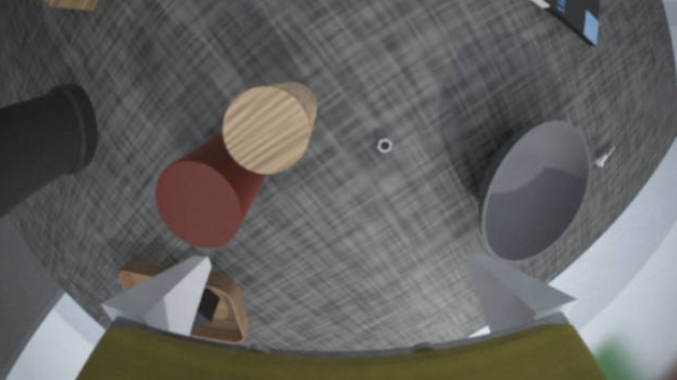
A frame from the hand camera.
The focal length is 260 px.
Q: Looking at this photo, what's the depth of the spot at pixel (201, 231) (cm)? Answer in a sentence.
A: The spot at pixel (201, 231) lies at roughly 13.6 cm from the camera.
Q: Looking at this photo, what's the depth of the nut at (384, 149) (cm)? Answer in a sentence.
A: The nut at (384, 149) lies at roughly 18.6 cm from the camera.
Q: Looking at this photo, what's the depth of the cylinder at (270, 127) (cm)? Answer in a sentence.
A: The cylinder at (270, 127) lies at roughly 10.2 cm from the camera.
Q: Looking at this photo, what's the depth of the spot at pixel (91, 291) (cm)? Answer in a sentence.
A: The spot at pixel (91, 291) lies at roughly 25.6 cm from the camera.
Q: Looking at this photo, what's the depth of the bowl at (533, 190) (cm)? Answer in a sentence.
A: The bowl at (533, 190) lies at roughly 20.6 cm from the camera.
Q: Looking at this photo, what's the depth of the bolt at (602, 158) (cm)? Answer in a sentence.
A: The bolt at (602, 158) lies at roughly 19.3 cm from the camera.
